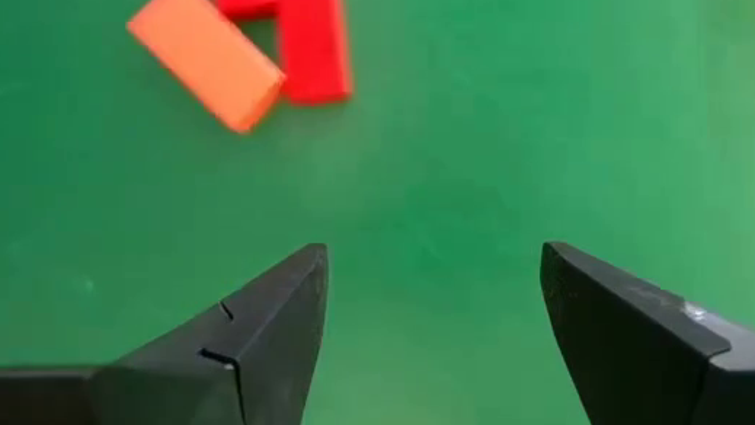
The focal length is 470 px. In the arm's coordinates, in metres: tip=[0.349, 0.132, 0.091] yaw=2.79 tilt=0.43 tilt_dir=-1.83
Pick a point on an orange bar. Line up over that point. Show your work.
Orange bar: pixel (207, 53)
Where the gripper would land: (434, 237)
Offset right in the image ≈ -0.101 m
Offset up in the image ≈ 0.081 m
Image right, in the arm's axes = (cos(yaw), sin(yaw)) = (cos(2.79), sin(2.79)) = (-0.939, 0.344)
Image up, in the arm's axes = (-sin(yaw), cos(yaw)) = (-0.344, -0.939)
Move = offset right · image right + offset up · image up = -0.101 · (-0.939, 0.344) + 0.081 · (-0.344, -0.939) = (0.067, -0.111) m
New position = tip + move = (0.349, 0.132) + (0.067, -0.111) = (0.416, 0.021) m
Distance to move = √(0.067² + (-0.111)²) = 0.130 m
Lined up to begin with (within 0.02 m)? 0.130 ≥ 0.02, so no
